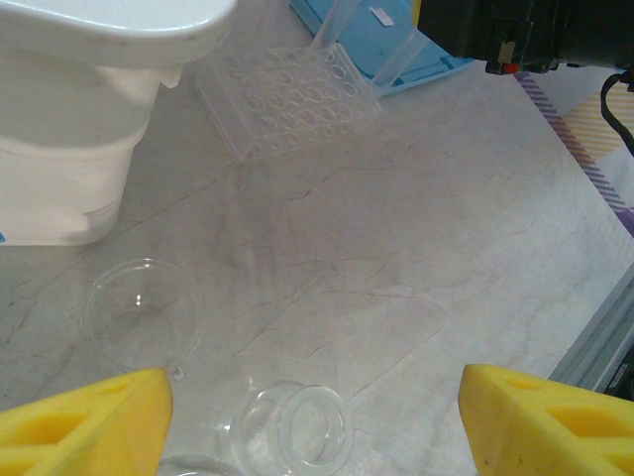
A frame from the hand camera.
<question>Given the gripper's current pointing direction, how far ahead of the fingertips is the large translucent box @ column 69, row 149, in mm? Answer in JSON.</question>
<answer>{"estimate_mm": 57}</answer>
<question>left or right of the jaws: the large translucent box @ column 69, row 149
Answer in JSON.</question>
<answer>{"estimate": "left"}</answer>
